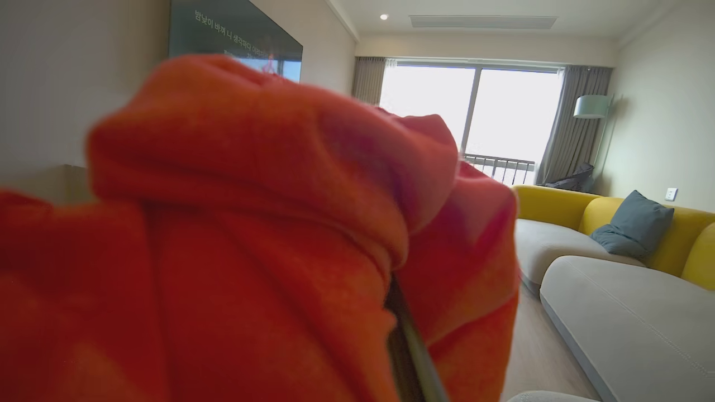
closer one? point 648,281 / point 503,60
point 648,281
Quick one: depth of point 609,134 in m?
2.52
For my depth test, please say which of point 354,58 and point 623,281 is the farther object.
point 354,58
